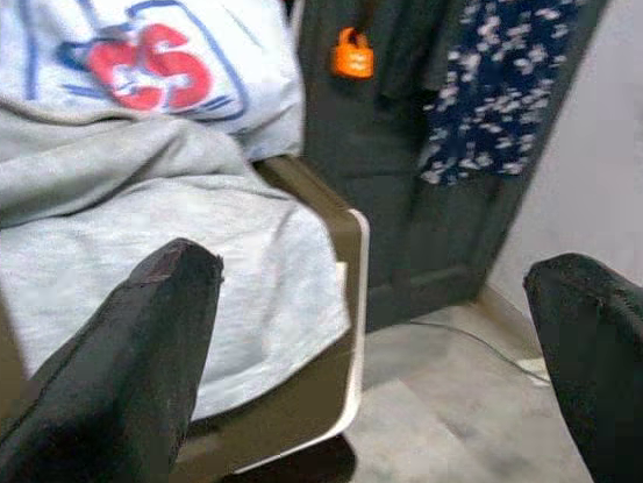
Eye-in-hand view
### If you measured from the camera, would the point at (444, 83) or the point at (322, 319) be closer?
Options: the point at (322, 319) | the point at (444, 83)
the point at (322, 319)

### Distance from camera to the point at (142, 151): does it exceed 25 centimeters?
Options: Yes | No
Yes

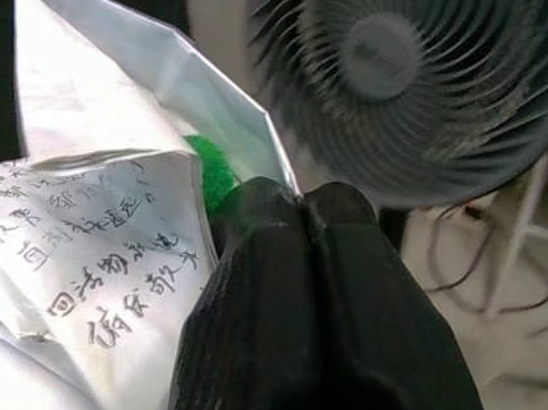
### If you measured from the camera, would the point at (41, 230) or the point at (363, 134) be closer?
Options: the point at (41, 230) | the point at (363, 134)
the point at (41, 230)

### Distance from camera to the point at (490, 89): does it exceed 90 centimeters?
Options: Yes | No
No

